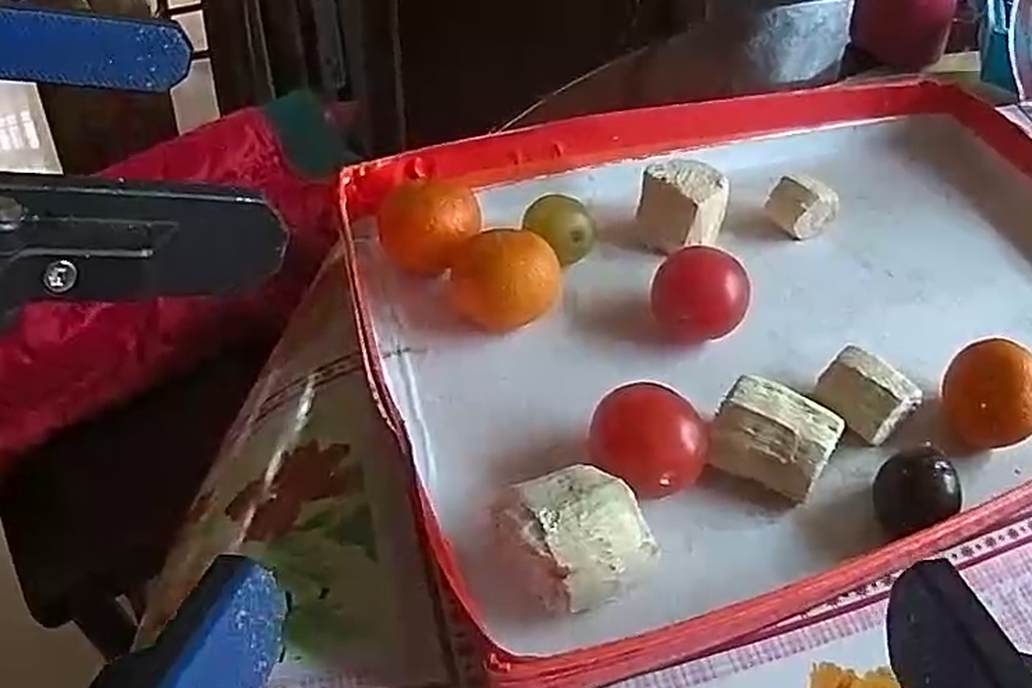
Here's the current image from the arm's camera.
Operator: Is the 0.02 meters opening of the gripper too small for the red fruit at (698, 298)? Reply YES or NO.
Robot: YES
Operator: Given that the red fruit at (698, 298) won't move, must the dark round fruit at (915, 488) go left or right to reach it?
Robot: Left
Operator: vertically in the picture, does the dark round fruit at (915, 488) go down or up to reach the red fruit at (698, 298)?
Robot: Up
